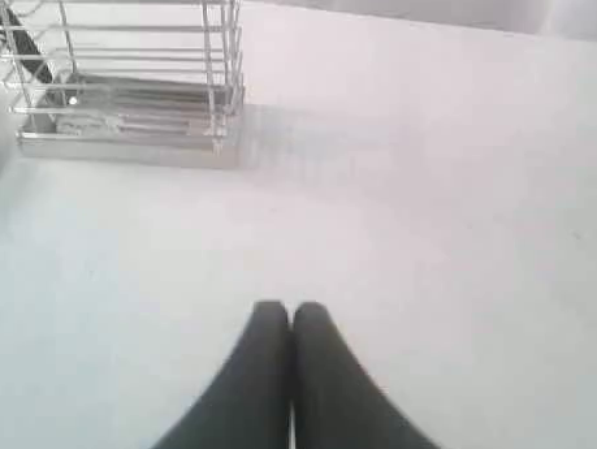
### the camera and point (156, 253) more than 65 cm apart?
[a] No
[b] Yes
[a]

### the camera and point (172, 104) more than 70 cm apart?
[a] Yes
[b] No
[b]

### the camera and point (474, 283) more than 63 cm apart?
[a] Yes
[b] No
[b]

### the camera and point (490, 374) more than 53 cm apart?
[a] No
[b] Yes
[a]

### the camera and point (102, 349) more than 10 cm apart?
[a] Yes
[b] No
[a]

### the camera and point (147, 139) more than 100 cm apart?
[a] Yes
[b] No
[b]

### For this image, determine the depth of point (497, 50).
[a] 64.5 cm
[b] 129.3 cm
[a]

